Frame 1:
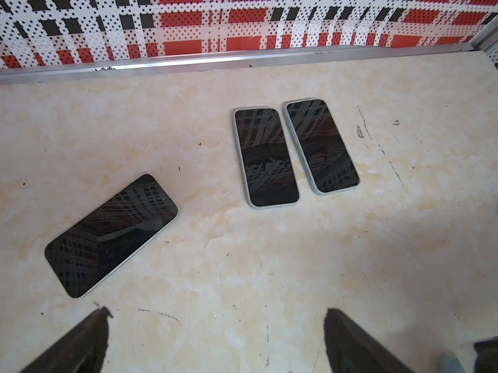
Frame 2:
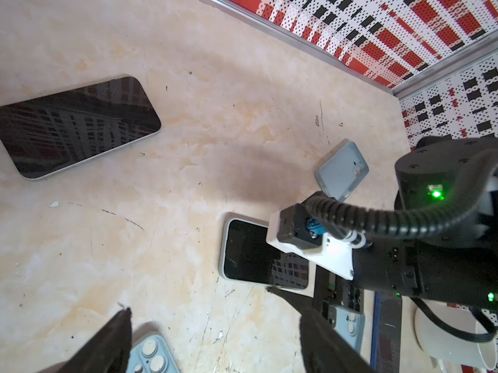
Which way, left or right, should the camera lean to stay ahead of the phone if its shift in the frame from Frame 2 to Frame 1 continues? right
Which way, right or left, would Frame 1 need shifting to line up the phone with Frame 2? left
